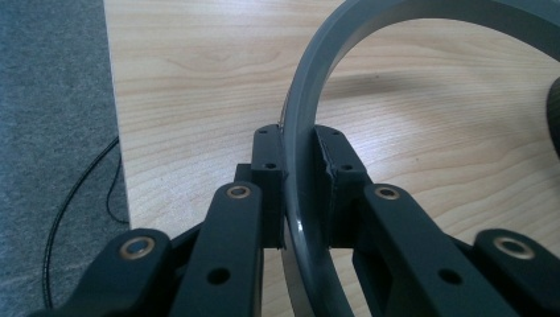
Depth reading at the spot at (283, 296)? About 14.7 cm from the camera.
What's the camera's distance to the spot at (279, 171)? The spot at (279, 171) sits about 8.3 cm away.
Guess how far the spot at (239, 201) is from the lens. Its depth is about 7.3 cm.
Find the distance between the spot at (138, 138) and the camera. Approximately 16.0 cm.
